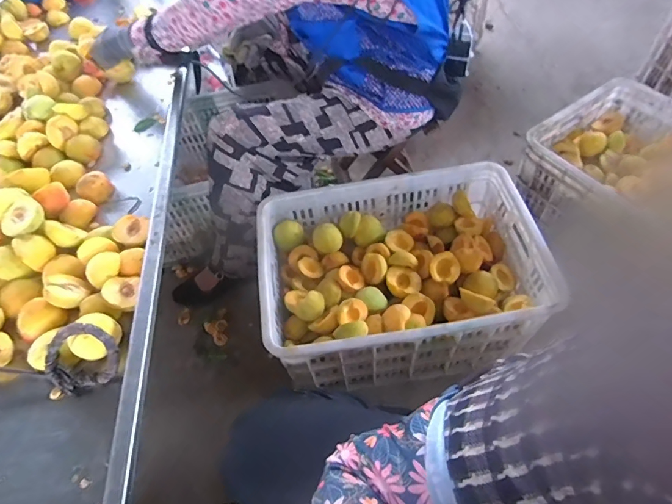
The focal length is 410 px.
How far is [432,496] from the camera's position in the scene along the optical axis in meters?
0.223

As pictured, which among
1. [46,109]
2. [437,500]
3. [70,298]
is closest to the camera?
[437,500]

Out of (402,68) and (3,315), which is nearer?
(3,315)

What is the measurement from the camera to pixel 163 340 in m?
1.018

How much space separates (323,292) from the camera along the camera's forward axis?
81.6 centimetres

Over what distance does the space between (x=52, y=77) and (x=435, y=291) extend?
0.933 metres

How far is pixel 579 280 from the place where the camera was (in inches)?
41.00

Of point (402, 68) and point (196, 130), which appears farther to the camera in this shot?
point (196, 130)

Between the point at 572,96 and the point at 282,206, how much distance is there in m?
1.217

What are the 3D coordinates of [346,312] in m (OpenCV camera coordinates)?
(0.020, 0.109, 0.744)

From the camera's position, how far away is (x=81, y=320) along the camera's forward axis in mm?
537

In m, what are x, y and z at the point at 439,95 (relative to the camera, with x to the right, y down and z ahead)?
(0.220, -0.334, 0.875)

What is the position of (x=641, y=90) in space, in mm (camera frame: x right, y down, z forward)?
(744, -394, 999)

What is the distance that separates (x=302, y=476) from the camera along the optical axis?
488 mm

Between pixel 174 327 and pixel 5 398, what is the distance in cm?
48.8

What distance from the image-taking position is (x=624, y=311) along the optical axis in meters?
0.968

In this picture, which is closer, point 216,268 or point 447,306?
point 447,306

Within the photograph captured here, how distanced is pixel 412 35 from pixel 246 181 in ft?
1.411

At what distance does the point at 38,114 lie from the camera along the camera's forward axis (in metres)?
0.830

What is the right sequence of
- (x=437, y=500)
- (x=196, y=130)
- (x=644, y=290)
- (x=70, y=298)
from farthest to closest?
(x=196, y=130) → (x=644, y=290) → (x=70, y=298) → (x=437, y=500)

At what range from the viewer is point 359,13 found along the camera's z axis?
0.744 metres

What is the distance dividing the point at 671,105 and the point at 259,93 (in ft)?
3.351

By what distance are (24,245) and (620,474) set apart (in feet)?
2.493
